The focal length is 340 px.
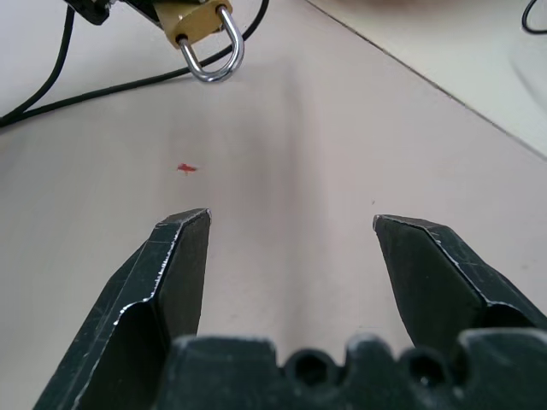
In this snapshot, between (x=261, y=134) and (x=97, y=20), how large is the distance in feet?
0.439

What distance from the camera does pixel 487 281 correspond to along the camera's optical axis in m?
0.062

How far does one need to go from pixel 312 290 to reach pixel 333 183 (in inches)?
3.14

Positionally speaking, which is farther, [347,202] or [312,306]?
[347,202]

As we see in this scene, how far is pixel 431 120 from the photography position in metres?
0.266

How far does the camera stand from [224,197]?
0.232 metres

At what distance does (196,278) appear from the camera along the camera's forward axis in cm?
8.1

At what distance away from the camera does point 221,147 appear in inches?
10.13

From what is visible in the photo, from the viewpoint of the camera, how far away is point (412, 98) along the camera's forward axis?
0.916 ft

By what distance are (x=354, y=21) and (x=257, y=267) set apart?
275mm

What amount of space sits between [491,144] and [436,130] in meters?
0.040

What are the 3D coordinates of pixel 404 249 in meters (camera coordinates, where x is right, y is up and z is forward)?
(0.034, -0.012, 0.085)

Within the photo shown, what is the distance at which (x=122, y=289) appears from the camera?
61 millimetres

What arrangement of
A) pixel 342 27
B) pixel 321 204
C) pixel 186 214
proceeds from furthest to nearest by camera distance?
pixel 342 27 > pixel 321 204 > pixel 186 214

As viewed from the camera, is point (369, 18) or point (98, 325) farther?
point (369, 18)

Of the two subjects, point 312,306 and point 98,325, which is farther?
point 312,306

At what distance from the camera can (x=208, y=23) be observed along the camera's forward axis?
165 millimetres

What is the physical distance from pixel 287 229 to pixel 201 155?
0.090 m

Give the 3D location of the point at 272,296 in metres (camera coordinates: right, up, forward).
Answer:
(0.001, -0.053, 0.194)

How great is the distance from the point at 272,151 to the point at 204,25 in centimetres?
10.7

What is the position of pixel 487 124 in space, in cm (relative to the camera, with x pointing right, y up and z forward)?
(16.8, 6.1, 26.0)

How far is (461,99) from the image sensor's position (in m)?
0.274

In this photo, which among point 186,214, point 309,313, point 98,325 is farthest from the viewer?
point 309,313
